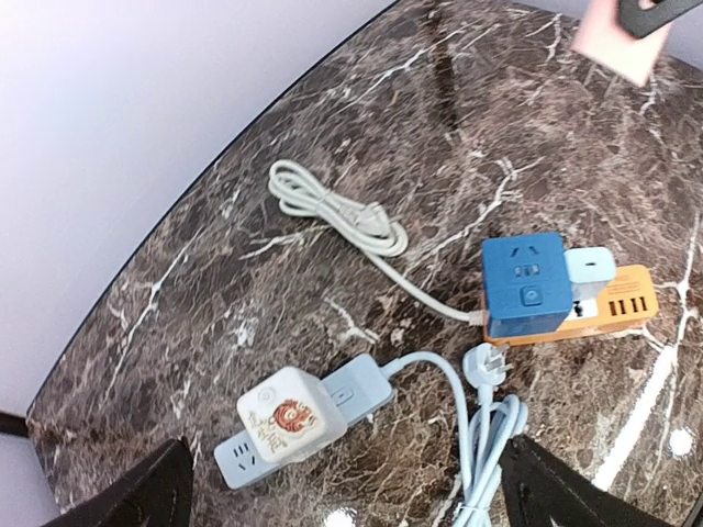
<question>the blue cube at 525,286 less than 28 centimetres from the end effector fingertips
(Y/N)</question>
<answer>Y.</answer>
<question>Left/right offset of the orange power strip at 628,315 with respect to the end effector?</question>
<answer>Right by 23.2 centimetres.</answer>
<question>Along the tool's pointing axis, how far past the tip is the orange power strip at 628,315?</question>
<answer>14.7 centimetres.</answer>
